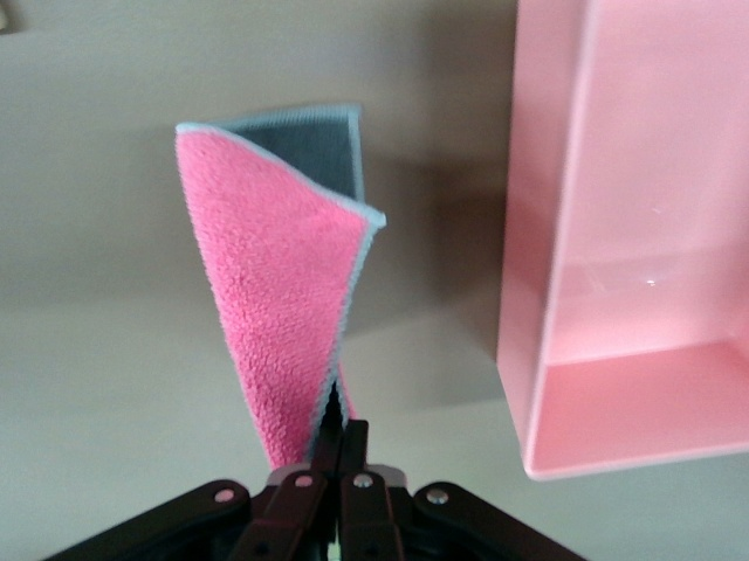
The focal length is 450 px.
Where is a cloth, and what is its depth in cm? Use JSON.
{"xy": [287, 316], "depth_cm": 17.6}
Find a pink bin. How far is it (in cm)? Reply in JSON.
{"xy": [622, 235], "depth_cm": 33.5}
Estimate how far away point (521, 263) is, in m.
0.287
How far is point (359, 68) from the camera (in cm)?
25.9
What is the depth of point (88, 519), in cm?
48.2
